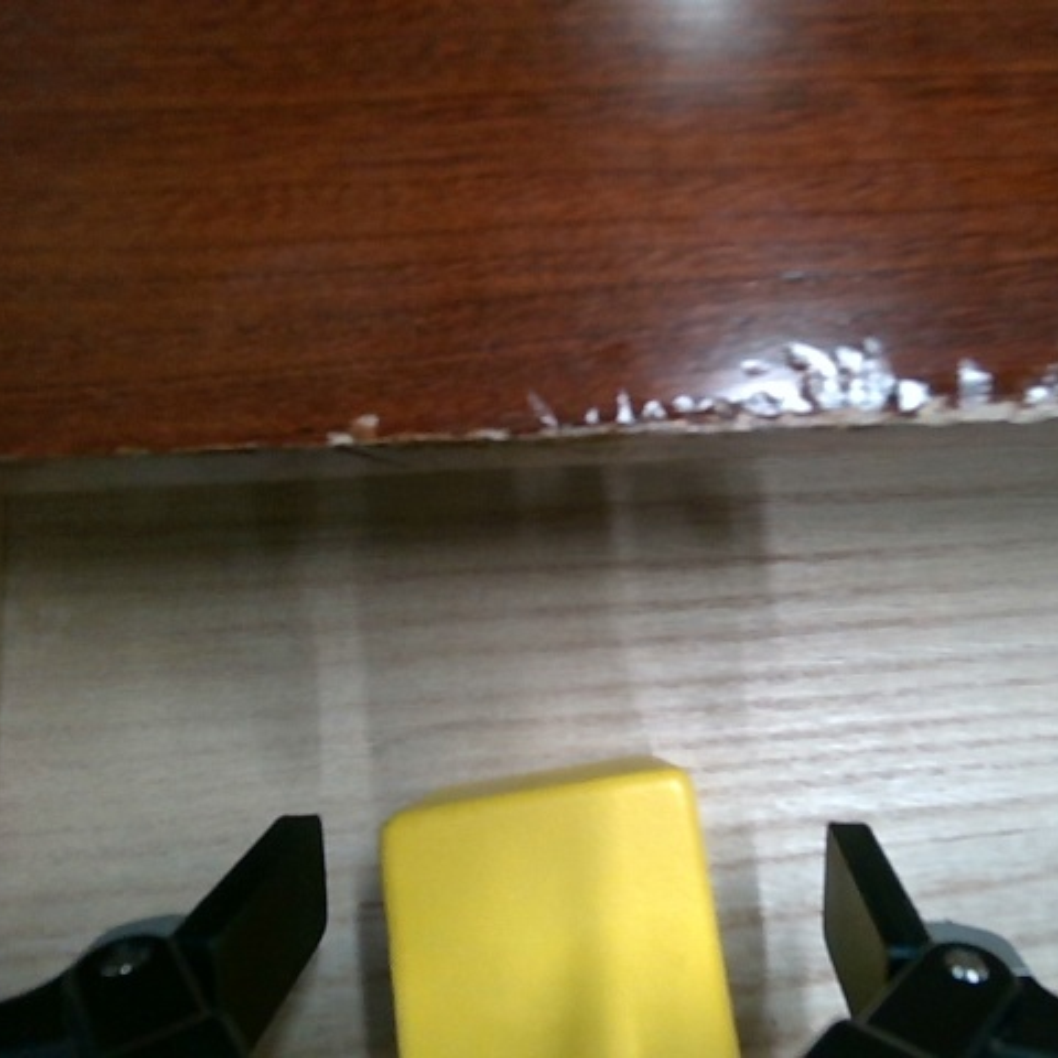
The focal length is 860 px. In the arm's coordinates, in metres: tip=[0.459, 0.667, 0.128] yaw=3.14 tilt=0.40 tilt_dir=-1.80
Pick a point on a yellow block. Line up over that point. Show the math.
Yellow block: pixel (549, 898)
Going straight down, the gripper lands at: (584, 842)
Error right in the picture ≈ -0.007 m
Error up in the picture ≈ -0.006 m
Picture right, in the arm's axes = (cos(yaw), sin(yaw)) = (cos(3.14), sin(3.14)) = (-1.000, 0.002)
Picture up, in the arm's axes = (-sin(yaw), cos(yaw)) = (-0.002, -1.000)
Move = error right × picture right + error up × picture up = -0.007 × (-1.000, 0.002) + (-0.006) × (-0.002, -1.000) = (0.007, 0.006) m
New position = tip + move = (0.459, 0.667) + (0.007, 0.006) = (0.466, 0.673) m
Distance to move = √(0.007² + 0.006²) = 0.009 m
Lined up before the move (within 0.02 m)? 0.009 < 0.02, so yes
